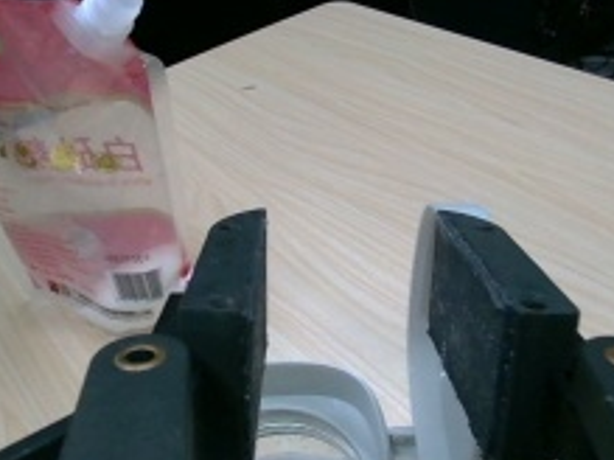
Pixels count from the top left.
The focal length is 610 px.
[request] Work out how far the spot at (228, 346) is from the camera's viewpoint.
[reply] 2.9 inches
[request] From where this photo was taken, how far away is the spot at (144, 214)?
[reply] 12.2 inches
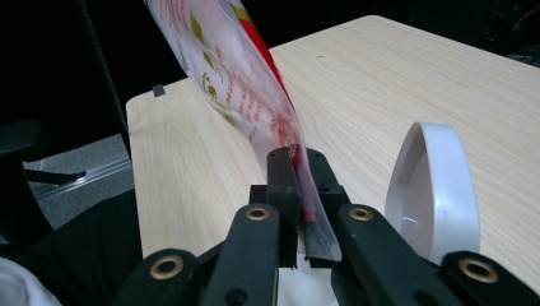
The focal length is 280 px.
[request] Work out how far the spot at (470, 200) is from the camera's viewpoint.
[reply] 3.2 inches
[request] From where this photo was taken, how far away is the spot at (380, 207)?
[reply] 11.2 inches
